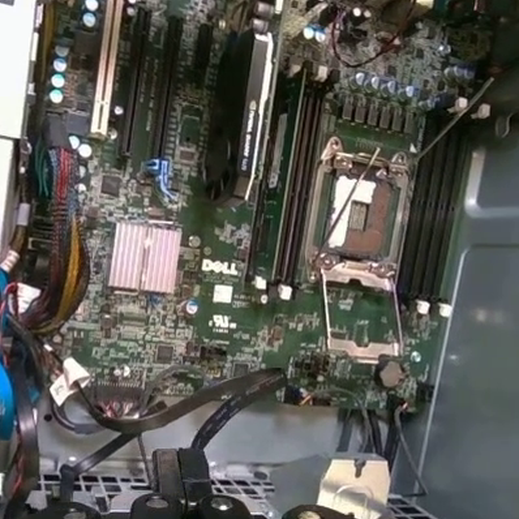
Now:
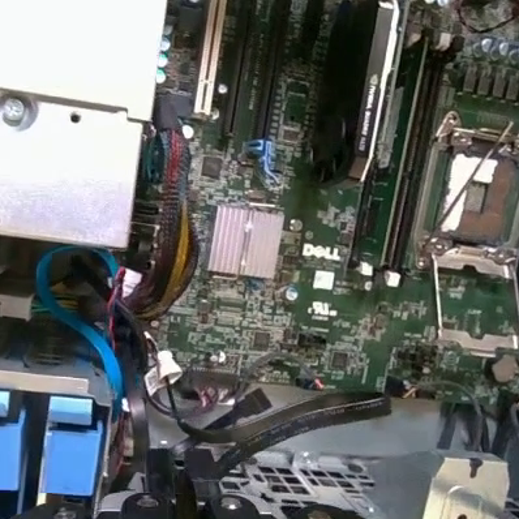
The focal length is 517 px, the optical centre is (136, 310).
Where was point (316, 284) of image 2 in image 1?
[215, 298]
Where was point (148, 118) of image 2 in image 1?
[19, 135]
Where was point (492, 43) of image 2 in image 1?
[365, 77]
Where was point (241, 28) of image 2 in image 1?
[135, 52]
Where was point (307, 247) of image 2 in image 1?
[205, 262]
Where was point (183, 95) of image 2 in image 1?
[81, 115]
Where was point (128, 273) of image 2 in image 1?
[25, 288]
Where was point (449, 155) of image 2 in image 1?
[333, 177]
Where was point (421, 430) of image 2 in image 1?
[319, 436]
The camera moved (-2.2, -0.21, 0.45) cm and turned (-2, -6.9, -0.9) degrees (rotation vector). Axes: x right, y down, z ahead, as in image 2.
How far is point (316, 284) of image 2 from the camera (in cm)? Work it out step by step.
Match in image 1: (215, 298)
Lens distortion: small
Without the rotation = (215, 298) rotated by (2, 6.9, 0.9) degrees = (281, 281)
Disparity in x = 281 - 316 = -35 px
Pixels from centre = 281 - 136 = 145 px
Depth = (focal length · move right - pixels from centre · move ahead) / disparity = (517 · (-2.2) - 145 · 0.45) / (-35) = (-1137.4 - 65.25) / (-35) = -1202.65 / (-35) = 34.4 cm
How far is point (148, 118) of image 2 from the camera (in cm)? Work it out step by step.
Match in image 1: (19, 135)
Lens distortion: small
Without the rotation = (19, 135) rotated by (2, 6.9, 0.9) degrees = (85, 117)
Disparity in x = 85 - 148 = -63 px
Pixels from centre = 85 - 136 = -51 px
Depth = (focal length · move right - pixels from centre · move ahead) / disparity = (517 · (-2.2) - (-51) · 0.45) / (-63) = (-1137.4 - (-22.95)) / (-63) = -1114.45 / (-63) = 17.7 cm
